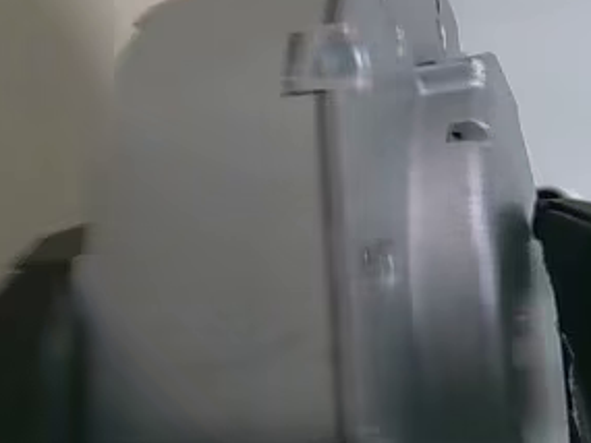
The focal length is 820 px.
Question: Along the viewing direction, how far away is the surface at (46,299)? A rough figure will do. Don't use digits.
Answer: Eight centimetres.

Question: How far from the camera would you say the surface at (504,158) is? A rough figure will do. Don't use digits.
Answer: Eleven centimetres.

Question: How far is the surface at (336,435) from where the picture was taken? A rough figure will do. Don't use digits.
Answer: Seven centimetres.

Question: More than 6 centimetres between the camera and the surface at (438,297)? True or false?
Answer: True.

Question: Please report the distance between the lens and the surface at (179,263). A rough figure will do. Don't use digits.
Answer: Eight centimetres.

